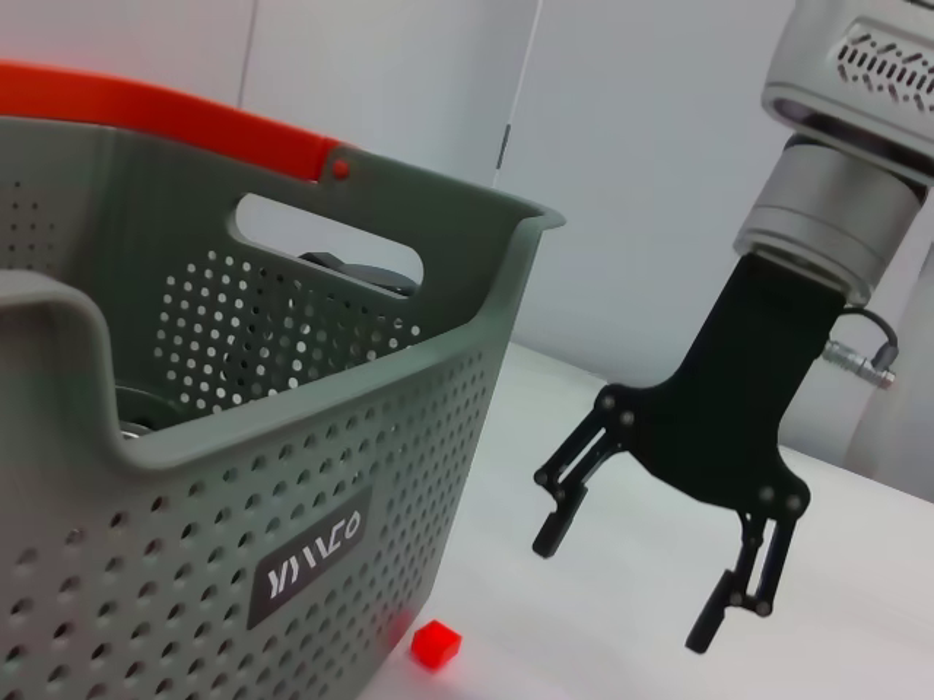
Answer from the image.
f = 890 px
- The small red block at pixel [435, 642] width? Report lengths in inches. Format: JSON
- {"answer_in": 0.7}
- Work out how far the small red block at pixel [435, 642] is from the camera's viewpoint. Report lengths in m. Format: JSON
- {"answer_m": 0.380}
